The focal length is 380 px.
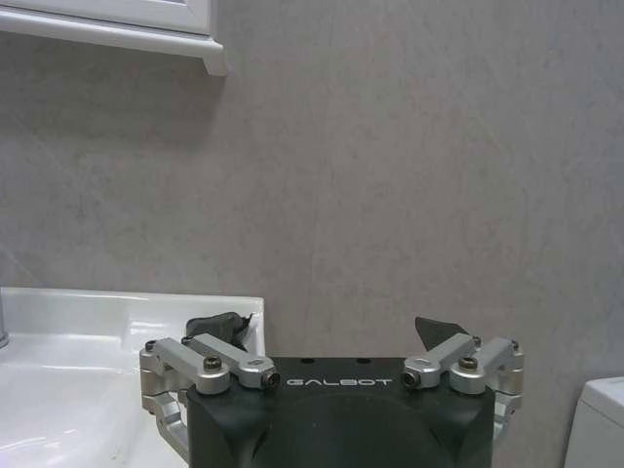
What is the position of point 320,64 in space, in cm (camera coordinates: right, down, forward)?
(2.4, -28.1, 62.1)

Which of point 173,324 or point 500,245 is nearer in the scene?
point 173,324

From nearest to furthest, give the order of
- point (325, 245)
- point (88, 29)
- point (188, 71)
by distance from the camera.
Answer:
point (88, 29), point (188, 71), point (325, 245)

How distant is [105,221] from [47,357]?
214 millimetres

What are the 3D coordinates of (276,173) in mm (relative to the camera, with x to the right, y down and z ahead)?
(-49, -107, 640)

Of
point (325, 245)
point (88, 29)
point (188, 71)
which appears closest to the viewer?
point (88, 29)

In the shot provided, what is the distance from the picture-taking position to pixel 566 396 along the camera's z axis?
78.2cm

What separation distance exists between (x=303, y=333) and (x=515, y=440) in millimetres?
518

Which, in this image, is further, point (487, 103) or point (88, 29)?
point (487, 103)

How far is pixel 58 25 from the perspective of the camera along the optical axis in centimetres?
46.4

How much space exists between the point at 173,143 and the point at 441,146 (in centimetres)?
45.4

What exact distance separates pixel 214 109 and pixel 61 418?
1.612 ft

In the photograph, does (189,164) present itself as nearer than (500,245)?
Yes

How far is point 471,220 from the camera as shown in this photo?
697 millimetres

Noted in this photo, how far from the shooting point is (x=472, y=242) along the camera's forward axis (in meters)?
0.705

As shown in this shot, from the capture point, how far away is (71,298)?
60.3 centimetres

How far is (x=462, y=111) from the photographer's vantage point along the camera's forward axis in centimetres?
66.3

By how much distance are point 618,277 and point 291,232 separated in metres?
0.663

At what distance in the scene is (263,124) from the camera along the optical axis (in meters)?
0.624

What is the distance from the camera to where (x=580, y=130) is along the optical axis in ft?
2.276

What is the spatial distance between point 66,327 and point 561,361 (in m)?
0.922

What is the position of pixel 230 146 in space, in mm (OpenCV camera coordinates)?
(-123, -147, 621)

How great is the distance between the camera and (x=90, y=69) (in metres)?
0.572
